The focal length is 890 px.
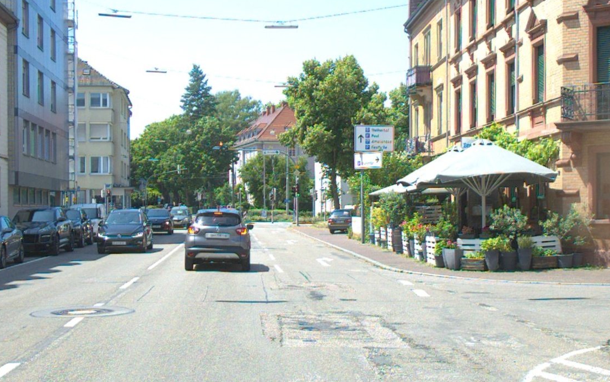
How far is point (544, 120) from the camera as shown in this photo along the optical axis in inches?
1096

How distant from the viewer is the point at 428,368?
29.5ft

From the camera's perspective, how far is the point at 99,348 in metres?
9.98

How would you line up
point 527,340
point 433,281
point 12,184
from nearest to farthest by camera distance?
point 527,340 < point 433,281 < point 12,184

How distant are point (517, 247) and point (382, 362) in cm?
1701

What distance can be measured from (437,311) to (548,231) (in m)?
11.9

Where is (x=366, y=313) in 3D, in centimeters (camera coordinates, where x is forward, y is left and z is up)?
(1415, -98, -185)

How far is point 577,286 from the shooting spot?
64.0ft

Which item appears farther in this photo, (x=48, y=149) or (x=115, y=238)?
(x=48, y=149)

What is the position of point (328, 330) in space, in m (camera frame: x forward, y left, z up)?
(12.11, -0.31, -1.81)

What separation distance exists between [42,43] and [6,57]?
670cm

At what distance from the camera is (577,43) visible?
26.2 metres

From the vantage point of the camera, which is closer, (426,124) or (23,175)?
(23,175)

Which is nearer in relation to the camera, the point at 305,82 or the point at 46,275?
the point at 46,275

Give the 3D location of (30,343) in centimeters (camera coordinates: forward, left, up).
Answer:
(1044, 326, -172)

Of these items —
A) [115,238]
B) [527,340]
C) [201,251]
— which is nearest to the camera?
[527,340]

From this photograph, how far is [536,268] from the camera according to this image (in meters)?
24.9

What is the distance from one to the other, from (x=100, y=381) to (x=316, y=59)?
61.1 meters

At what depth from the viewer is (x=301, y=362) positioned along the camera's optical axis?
921 cm

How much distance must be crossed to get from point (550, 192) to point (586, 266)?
3.21 metres

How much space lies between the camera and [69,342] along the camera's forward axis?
10.3 metres

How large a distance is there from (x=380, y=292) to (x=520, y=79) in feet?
49.2

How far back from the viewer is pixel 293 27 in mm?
35422
